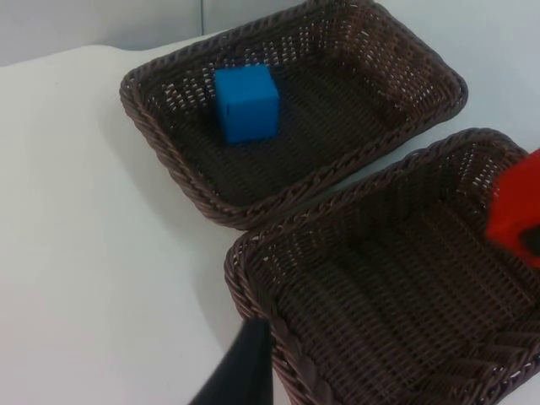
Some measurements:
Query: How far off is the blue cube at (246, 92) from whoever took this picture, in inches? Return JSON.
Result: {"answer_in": 18.4}
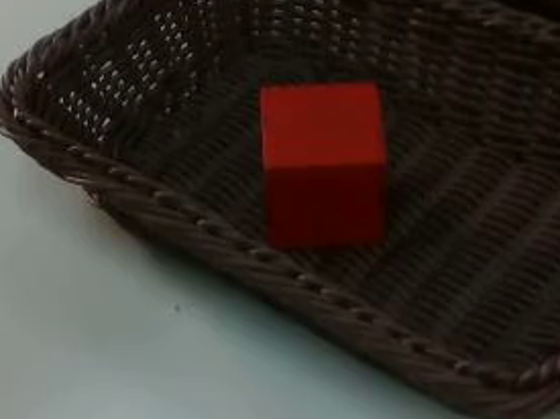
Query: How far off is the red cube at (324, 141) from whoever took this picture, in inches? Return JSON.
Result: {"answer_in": 19.8}
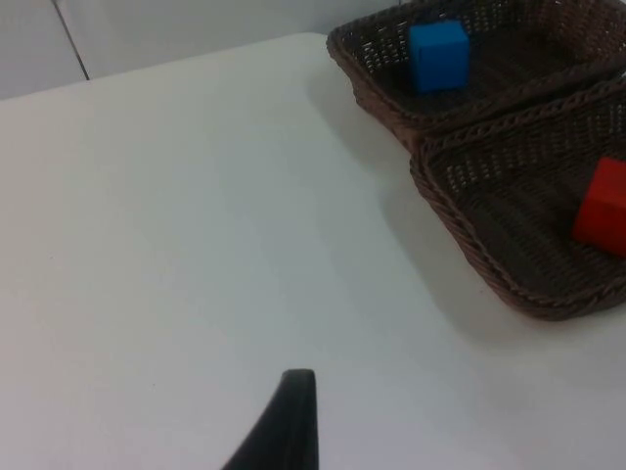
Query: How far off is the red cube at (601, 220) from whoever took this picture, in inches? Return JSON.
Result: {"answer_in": 18.1}
